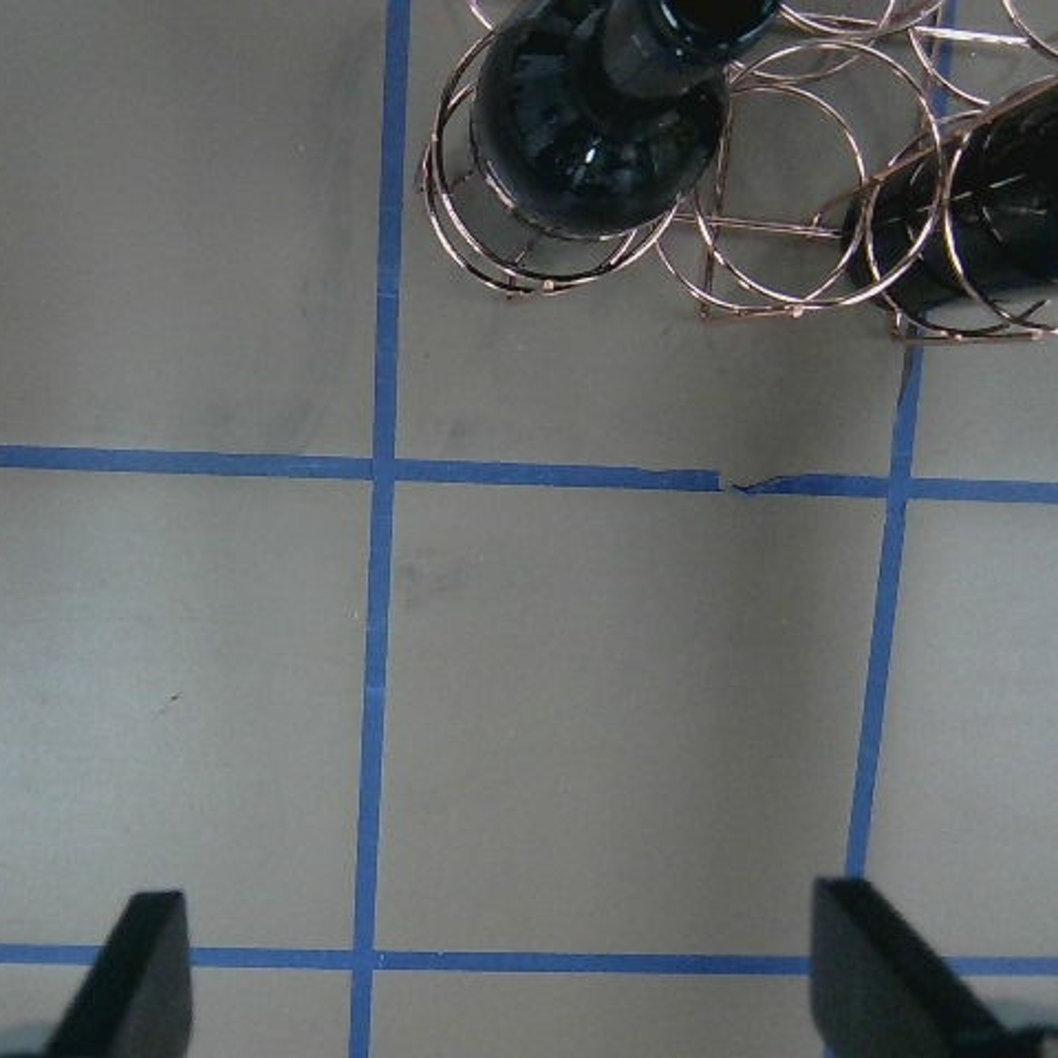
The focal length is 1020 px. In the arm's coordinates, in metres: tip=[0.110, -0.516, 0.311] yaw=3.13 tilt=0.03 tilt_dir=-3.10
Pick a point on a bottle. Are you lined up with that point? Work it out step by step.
Bottle: at (600, 93)
Spot straight below the gripper: (425, 594)
Offset right in the image ≈ 0.041 m
Offset up in the image ≈ 0.159 m
Image right, in the arm's axes = (cos(yaw), sin(yaw)) = (cos(3.13), sin(3.13)) = (-1.000, 0.012)
Image up, in the arm's axes = (-sin(yaw), cos(yaw)) = (-0.012, -1.000)
Move = offset right · image right + offset up · image up = 0.041 · (-1.000, 0.012) + 0.159 · (-0.012, -1.000) = (-0.043, -0.159) m
Target = tip + move = (0.110, -0.516) + (-0.043, -0.159) = (0.067, -0.675) m
Length of the move = √((-0.043)² + (-0.159)²) = 0.165 m
Lined up (within 0.02 m)? 0.165 ≥ 0.02, so no
